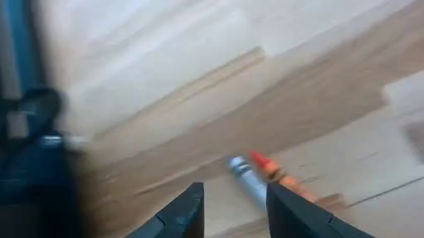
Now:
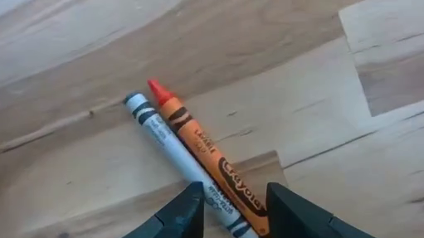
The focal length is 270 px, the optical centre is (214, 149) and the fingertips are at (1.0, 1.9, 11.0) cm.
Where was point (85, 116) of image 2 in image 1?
[196, 169]
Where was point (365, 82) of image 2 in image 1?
[410, 138]
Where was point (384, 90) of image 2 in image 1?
out of view
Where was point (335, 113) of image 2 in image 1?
[388, 162]
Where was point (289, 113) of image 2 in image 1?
[349, 163]
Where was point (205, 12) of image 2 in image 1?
[281, 95]
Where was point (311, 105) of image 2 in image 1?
[368, 157]
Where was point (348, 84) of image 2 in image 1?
[395, 140]
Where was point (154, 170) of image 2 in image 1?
[244, 209]
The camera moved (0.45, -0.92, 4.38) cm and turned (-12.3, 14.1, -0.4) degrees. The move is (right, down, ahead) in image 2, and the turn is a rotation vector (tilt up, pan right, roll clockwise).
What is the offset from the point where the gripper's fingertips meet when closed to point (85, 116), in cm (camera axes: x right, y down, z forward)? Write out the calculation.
Same point in image 1: (196, 169)
Lens distortion: small
Corrected for the turn = (196, 169) rotated by (12.3, -14.1, 0.4) degrees = (126, 110)
Parallax in x = 126 - 85 = 41 px
Pixels from centre = 126 - 214 = -88 px
Depth = (focal length * move right - pixels from centre * move ahead) / parallax = (270 * 0.45 - (-88) * 4.38) / 41 = (121.5 - (-385.44)) / 41 = 506.94 / 41 = 12.4 cm
Right of the camera = (x - centre x) * depth / focal length = (85 - 214) * 12.4 / 270 = -5.9 cm
Down from the camera = (y - centre y) * depth / focal length = (116 - 149) * 12.4 / 270 = -1.5 cm
From the fingertips = (right, down, depth) - fingertips = (-5.9, -1.5, 12.4) - (1.0, 1.9, 11.0) = (-6.9, -3.4, 1.4) cm
Is that point where the fingertips would close? no
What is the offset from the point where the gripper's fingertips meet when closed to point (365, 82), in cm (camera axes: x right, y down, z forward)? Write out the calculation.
Same point in image 1: (410, 138)
Lens distortion: small
Corrected for the turn = (410, 138) rotated by (12.3, -14.1, 0.4) degrees = (327, 85)
Parallax in x = 327 - 365 = -38 px
Pixels from centre = 327 - 214 = 113 px
Depth = (focal length * move right - pixels from centre * move ahead) / parallax = (270 * 0.45 - 113 * 4.38) / (-38) = (121.5 - 494.94) / (-38) = -373.44 / (-38) = 9.8 cm
Right of the camera = (x - centre x) * depth / focal length = (365 - 214) * 9.8 / 270 = 5.5 cm
Down from the camera = (y - centre y) * depth / focal length = (82 - 149) * 9.8 / 270 = -2.4 cm
From the fingertips = (right, down, depth) - fingertips = (5.5, -2.4, 9.8) - (1.0, 1.9, 11.0) = (4.5, -4.3, -1.2) cm
Is that point where the fingertips would close? no
